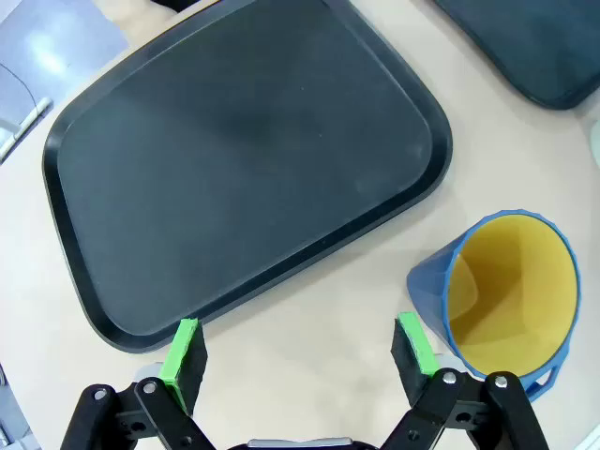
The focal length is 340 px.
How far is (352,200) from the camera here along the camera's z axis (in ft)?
0.829

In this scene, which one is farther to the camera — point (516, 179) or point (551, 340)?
point (516, 179)

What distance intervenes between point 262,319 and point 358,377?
0.283 feet

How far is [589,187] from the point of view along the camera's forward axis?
23.4 centimetres

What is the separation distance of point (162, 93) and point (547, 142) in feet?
1.181

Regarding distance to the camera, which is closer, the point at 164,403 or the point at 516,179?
the point at 164,403

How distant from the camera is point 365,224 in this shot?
240 mm

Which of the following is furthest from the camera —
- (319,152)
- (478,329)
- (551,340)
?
(319,152)

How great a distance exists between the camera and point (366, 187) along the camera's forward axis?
0.829ft

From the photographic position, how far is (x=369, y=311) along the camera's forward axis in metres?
0.245

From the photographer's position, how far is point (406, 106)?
0.844 feet

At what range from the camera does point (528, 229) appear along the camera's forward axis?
0.461 feet

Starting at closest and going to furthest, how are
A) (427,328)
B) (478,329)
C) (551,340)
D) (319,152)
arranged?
(551,340) → (478,329) → (427,328) → (319,152)

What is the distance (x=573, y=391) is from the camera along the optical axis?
0.703 ft

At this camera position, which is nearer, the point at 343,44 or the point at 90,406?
the point at 90,406

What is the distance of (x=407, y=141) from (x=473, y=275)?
116 millimetres

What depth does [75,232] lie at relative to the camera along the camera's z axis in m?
0.276

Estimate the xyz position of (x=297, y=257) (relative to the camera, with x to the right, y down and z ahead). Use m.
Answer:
(-0.001, 0.019, 0.248)

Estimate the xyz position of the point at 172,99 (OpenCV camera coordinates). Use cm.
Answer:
(-11.6, -12.0, 28.0)

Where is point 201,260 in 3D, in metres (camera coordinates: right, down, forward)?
(-0.077, 0.023, 0.260)

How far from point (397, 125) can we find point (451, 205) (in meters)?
0.077

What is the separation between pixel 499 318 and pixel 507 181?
120 mm

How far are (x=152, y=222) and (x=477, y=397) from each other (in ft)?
0.858
